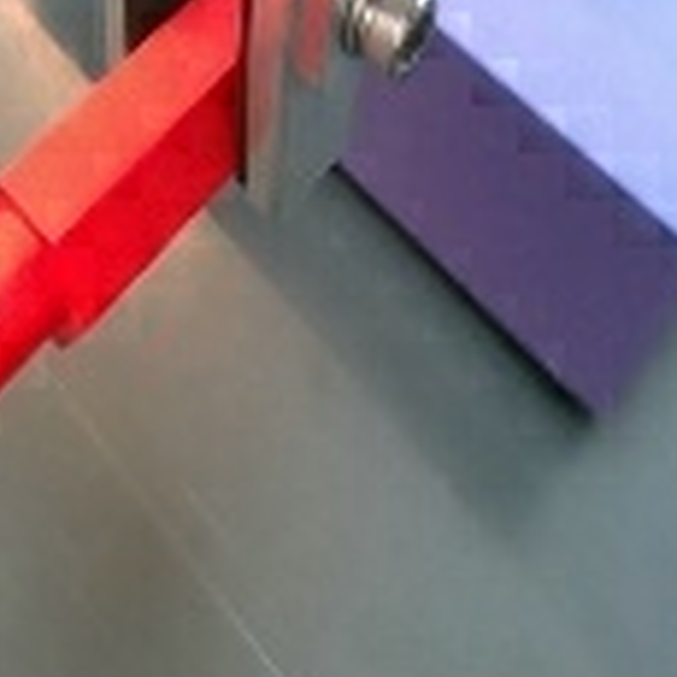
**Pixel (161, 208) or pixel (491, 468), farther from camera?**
pixel (491, 468)

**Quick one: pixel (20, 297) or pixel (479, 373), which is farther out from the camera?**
pixel (479, 373)

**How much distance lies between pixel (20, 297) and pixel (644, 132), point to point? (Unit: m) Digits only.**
0.145

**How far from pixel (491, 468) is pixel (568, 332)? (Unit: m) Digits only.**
0.030

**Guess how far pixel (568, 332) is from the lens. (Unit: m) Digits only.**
0.233

